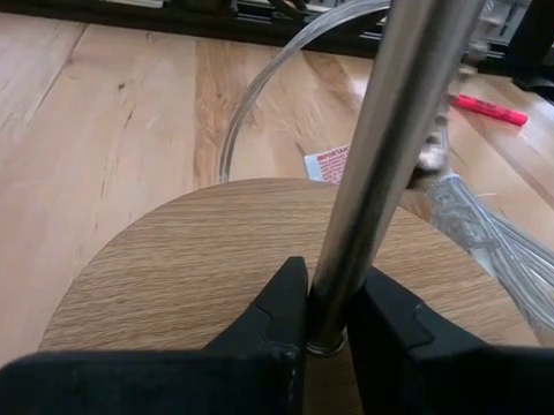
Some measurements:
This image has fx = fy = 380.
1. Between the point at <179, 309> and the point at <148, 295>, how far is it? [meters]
roughly 0.010 m
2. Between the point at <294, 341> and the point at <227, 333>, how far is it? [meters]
roughly 0.011 m
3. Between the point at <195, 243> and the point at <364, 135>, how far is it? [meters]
roughly 0.075 m
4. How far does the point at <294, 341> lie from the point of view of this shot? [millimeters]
Around 61 mm.
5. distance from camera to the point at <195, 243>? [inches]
Approximately 4.7 in.
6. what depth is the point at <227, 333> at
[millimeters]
63 mm or so.
